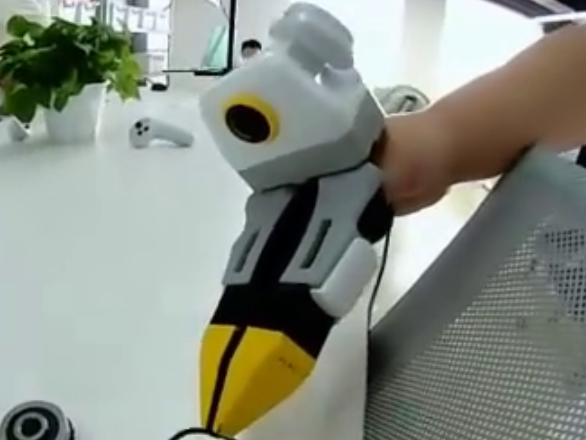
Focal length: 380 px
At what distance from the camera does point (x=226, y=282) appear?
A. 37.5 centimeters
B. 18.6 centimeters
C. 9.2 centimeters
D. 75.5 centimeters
B
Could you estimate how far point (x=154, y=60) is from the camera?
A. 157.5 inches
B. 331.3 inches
A
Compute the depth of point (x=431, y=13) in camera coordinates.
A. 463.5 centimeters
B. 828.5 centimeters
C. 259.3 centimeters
A
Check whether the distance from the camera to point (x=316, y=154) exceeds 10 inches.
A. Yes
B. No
B
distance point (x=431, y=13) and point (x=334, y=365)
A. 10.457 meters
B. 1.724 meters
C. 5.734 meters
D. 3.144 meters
C
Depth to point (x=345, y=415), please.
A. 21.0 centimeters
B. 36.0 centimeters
A
